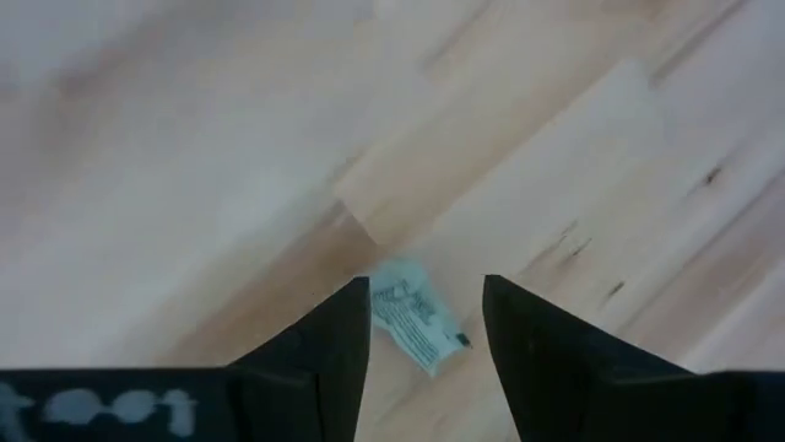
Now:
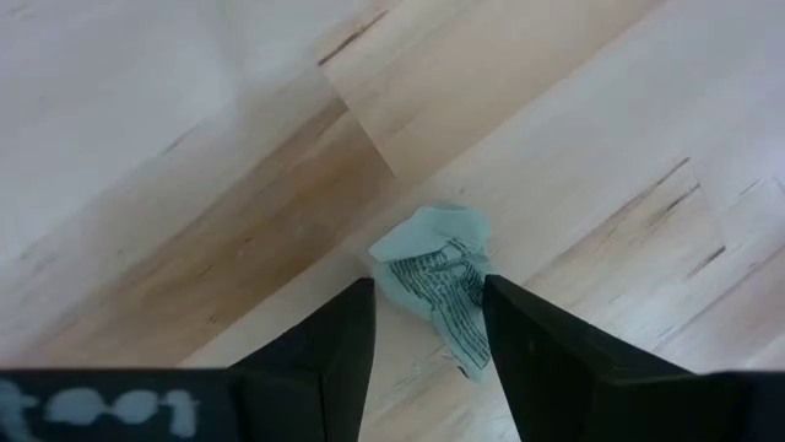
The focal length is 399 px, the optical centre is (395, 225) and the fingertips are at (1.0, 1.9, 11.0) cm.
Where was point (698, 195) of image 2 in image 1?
[593, 245]
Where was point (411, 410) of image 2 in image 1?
[401, 414]
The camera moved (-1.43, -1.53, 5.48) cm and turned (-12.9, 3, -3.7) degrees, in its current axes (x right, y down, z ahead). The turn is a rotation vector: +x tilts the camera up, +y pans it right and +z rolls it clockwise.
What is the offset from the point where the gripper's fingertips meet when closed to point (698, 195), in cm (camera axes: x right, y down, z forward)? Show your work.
In image 1: (593, 245)
Lens distortion: small
Corrected for the turn = (593, 245) rotated by (12.9, -3, 3.7) degrees = (571, 167)
Shift in x = 571 − 698 = -127 px
Pixels from centre = 571 − 395 = 176 px
Depth = (focal length × move right − pixels from centre × move ahead) / shift = (399 × (-1.43) − 176 × 5.48) / (-127) = (-570.57 − 964.48) / (-127) = -1535.05 / (-127) = 12.1 cm
Right of the camera = (x − centre x) × depth / focal length = (698 − 395) × 12.1 / 399 = 9.2 cm
Down from the camera = (y − centre y) × depth / focal length = (195 − 225) × 12.1 / 399 = -0.9 cm
Offset = (right, down, depth) − fingertips = (9.2, -0.9, 12.1) − (1.0, 1.9, 11.0) = (8.2, -2.8, 1.1) cm
If I closed now, would that point be between the fingertips? no
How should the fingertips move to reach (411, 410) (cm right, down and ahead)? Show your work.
In image 1: (401, 414)
Lens distortion: small
Corrected for the turn = (401, 414) rotated by (12.9, -3, 3.7) degrees = (372, 313)
Shift in y = 313 − 410 = -97 px
Pixels from centre = 313 − 225 = 88 px
Depth = (focal length × move down − pixels from centre × move ahead) / shift = (399 × (-1.53) − 88 × 5.48) / (-97) = (-610.47 − 482.24) / (-97) = -1092.71 / (-97) = 11.3 cm
Right of the camera = (x − centre x) × depth / focal length = (411 − 395) × 11.3 / 399 = 0.5 cm
Down from the camera = (y − centre y) × depth / focal length = (410 − 225) × 11.3 / 399 = 5.2 cm
Offset = (right, down, depth) − fingertips = (0.5, 5.2, 11.3) − (1.0, 1.9, 11.0) = (-0.5, 3.3, 0.3) cm
If I closed now, would that point be between the fingertips? no
